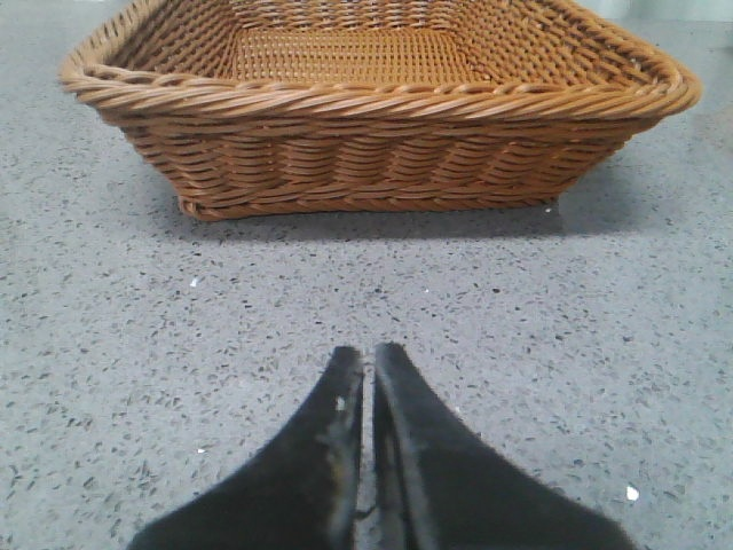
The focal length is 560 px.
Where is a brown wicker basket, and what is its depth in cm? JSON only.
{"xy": [378, 150], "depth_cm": 21.4}
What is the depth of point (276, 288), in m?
0.21
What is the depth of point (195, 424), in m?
0.16
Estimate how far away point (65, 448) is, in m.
0.15
